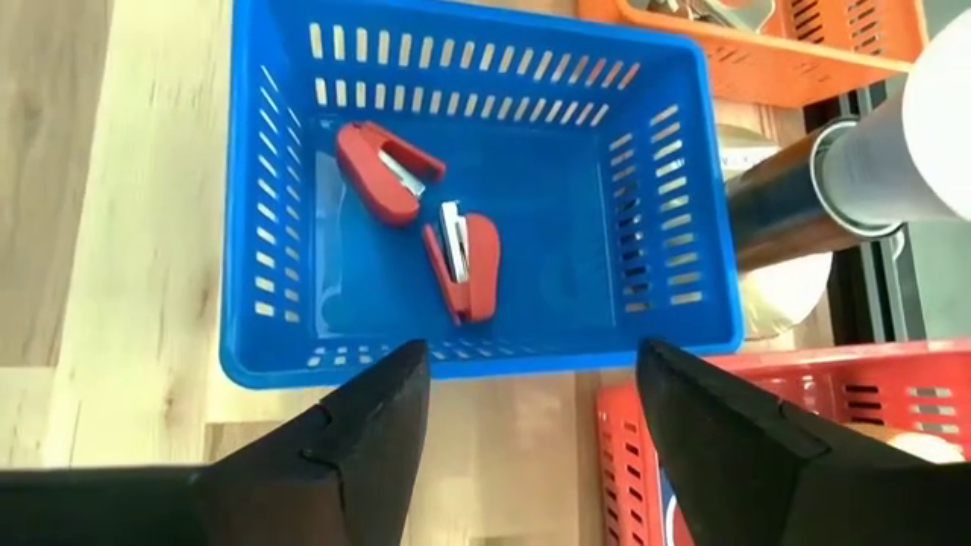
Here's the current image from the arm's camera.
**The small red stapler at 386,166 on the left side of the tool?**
yes

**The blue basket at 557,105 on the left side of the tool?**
no

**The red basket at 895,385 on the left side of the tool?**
no

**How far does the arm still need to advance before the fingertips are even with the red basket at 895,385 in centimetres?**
8.1 cm

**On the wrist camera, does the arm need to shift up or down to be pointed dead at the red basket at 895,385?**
down

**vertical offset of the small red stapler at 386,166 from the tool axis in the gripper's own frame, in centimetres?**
3.0 cm up

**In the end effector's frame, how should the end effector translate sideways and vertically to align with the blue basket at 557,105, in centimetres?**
1.5 cm right; 5.0 cm up

